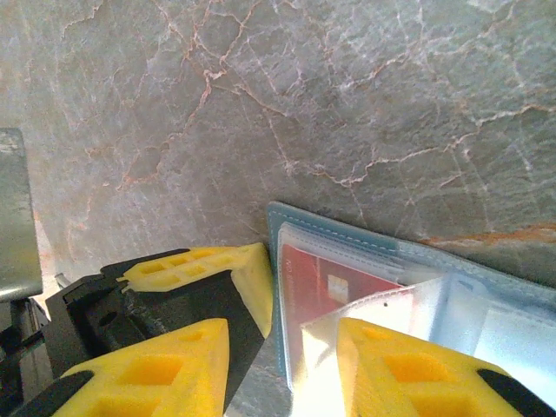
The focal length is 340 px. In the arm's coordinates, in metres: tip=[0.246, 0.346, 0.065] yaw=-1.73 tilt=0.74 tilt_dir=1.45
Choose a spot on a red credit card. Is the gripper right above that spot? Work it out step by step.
Red credit card: at (339, 282)
Going straight down, the gripper lands at: (355, 269)
Error right in the image ≈ -0.005 m
Error up in the image ≈ -0.009 m
Image right, in the arm's axes = (cos(yaw), sin(yaw)) = (cos(-1.73), sin(-1.73)) = (-0.159, -0.987)
Image up, in the arm's axes = (-sin(yaw), cos(yaw)) = (0.987, -0.159)
Move = error right × image right + error up × image up = -0.005 × (-0.159, -0.987) + (-0.009) × (0.987, -0.159) = (-0.008, 0.006) m
Goal = tip + move = (0.246, 0.346) + (-0.008, 0.006) = (0.238, 0.352) m
Distance to move = √((-0.008)² + 0.006²) = 0.010 m
Lined up (within 0.02 m)? 0.010 < 0.02, so yes
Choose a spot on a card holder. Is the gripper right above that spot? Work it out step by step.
Card holder: at (347, 228)
Going straight down, the gripper lands at: (355, 269)
Error right in the image ≈ -0.008 m
Error up in the image ≈ 0.010 m
Image right, in the arm's axes = (cos(yaw), sin(yaw)) = (cos(-1.73), sin(-1.73)) = (-0.159, -0.987)
Image up, in the arm's axes = (-sin(yaw), cos(yaw)) = (0.987, -0.159)
Move = error right × image right + error up × image up = -0.008 × (-0.159, -0.987) + 0.010 × (0.987, -0.159) = (0.011, 0.006) m
Goal = tip + move = (0.246, 0.346) + (0.011, 0.006) = (0.257, 0.352) m
Distance to move = √(0.011² + 0.006²) = 0.013 m
Lined up (within 0.02 m)? 0.013 < 0.02, so yes
